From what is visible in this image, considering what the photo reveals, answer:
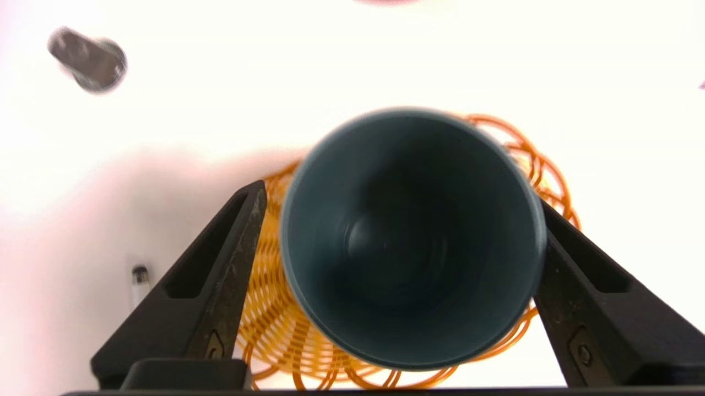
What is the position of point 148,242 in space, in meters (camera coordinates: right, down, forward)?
(-0.131, 0.027, 0.227)

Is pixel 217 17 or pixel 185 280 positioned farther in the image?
pixel 217 17

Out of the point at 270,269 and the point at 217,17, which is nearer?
the point at 270,269

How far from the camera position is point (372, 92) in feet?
0.763

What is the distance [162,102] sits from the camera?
23.6cm

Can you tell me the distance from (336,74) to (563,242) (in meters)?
0.181

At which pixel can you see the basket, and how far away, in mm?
(264,307), 186 mm

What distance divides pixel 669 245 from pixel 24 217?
1.358 feet

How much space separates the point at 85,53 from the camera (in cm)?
21.7

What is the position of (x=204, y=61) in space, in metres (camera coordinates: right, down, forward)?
(-0.099, -0.094, 0.238)

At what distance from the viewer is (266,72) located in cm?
23.6

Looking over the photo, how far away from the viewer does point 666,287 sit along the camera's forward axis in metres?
0.216

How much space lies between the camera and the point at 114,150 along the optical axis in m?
0.234

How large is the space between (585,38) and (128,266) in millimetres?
333

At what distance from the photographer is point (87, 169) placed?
23.4cm

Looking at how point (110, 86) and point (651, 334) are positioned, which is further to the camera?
point (110, 86)

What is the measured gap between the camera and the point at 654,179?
0.726 feet

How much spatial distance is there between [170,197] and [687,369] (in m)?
0.245
